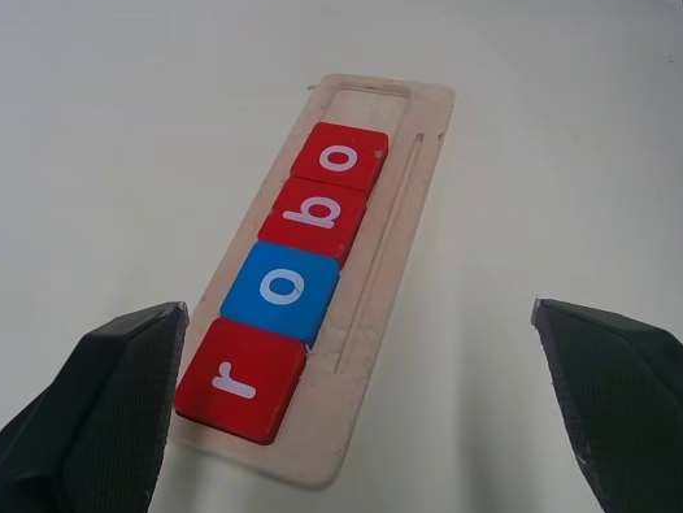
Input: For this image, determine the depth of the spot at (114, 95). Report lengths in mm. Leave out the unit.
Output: 246
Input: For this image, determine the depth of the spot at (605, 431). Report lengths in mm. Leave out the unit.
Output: 81
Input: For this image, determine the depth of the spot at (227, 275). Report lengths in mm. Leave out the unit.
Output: 175
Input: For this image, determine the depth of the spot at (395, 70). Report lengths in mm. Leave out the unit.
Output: 245
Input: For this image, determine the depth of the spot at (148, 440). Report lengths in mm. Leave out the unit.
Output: 80
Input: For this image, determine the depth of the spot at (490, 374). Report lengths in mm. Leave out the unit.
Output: 159
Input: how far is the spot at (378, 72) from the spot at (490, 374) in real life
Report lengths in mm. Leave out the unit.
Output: 153
